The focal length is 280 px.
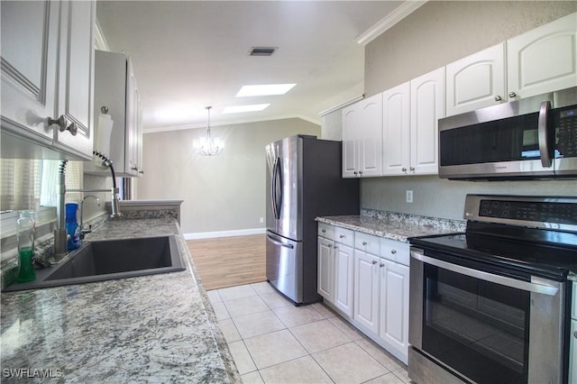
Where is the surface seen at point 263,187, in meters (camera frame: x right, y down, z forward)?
(-0.64, -0.10, 7.15)

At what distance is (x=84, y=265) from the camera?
146 cm

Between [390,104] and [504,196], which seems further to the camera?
[390,104]

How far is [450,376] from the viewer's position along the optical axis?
59.8 inches

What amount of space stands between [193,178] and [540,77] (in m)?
6.23

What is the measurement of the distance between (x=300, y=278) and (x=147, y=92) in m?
3.17

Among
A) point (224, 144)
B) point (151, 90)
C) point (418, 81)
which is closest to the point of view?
point (418, 81)

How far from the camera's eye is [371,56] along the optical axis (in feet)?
10.0

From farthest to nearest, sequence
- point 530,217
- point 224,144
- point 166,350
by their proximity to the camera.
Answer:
1. point 224,144
2. point 530,217
3. point 166,350

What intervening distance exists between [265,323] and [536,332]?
2.00 meters

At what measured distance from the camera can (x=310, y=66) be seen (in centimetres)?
364

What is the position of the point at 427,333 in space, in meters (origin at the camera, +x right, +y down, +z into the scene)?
(0.83, 0.84, 1.66)

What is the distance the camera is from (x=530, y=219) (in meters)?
1.57

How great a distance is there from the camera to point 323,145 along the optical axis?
9.66ft

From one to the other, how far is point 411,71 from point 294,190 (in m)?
1.58

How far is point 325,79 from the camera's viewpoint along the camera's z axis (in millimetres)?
4328

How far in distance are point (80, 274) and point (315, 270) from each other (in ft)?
6.86

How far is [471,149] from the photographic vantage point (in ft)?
5.50

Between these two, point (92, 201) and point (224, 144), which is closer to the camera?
point (92, 201)

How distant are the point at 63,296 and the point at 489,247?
74.5 inches

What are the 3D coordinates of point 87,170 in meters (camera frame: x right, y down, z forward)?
(-1.33, -0.14, 1.84)

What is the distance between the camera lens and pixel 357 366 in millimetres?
1956

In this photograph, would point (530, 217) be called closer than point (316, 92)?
Yes
